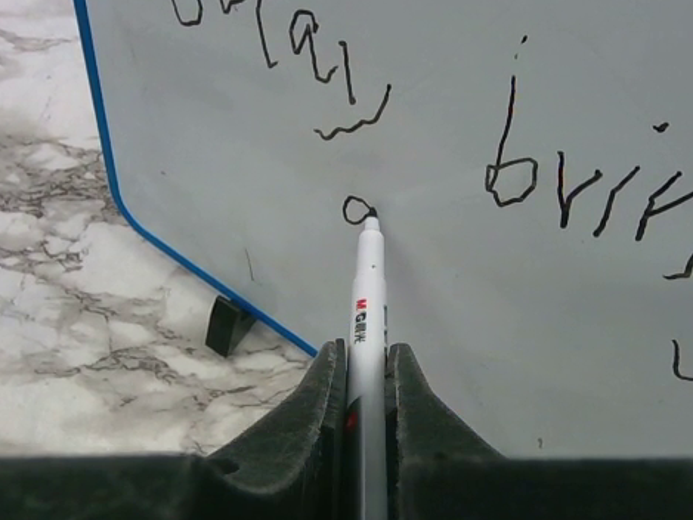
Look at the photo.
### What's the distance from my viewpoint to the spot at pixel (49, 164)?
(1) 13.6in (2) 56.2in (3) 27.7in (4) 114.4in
1

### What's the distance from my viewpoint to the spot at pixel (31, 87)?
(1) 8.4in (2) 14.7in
2

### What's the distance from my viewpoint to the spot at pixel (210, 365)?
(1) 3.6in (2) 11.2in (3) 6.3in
2

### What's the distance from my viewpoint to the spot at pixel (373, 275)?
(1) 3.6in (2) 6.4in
2

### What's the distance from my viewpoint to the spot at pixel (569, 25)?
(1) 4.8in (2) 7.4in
1

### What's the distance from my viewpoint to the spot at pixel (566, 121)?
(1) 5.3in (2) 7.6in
1

